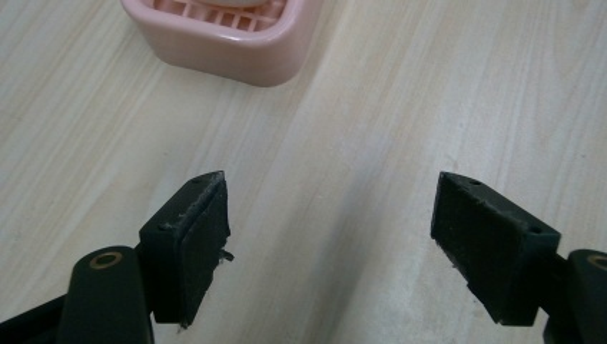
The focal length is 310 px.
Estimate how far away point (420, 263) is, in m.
0.142
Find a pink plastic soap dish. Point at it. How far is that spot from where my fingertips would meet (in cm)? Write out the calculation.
Where the fingertips would meet: at (330, 192), depth ≈ 11.4 cm
Pink plastic soap dish: at (245, 45), depth ≈ 13.3 cm
Ahead = object depth - fingertip depth = 13.3 - 11.4 = 1.9 cm
Right of the fingertips ≈ -3.5 cm
Down from the fingertips ≈ -6.2 cm
Total distance = √(ahead² + right² + down²) = √(1.9² + (-3.5)² + (-6.2)²) = 7.4 cm
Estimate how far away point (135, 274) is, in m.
0.060
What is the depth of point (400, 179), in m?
0.150
